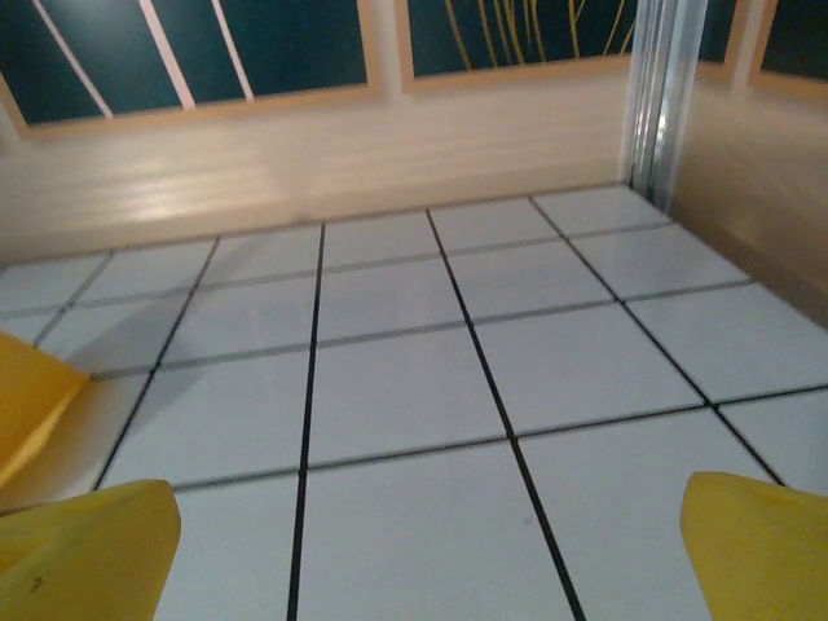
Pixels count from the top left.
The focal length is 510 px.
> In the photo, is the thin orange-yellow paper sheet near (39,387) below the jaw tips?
No.
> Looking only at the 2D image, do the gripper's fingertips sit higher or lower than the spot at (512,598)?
In the 2D image, the gripper's fingertips appear higher than the spot at (512,598).
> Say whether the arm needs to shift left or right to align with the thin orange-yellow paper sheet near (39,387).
From what I can see, left.
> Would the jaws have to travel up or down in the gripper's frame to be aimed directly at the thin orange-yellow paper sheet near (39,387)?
Go down.
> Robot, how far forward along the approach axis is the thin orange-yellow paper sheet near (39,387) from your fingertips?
168 millimetres from the fingertips.
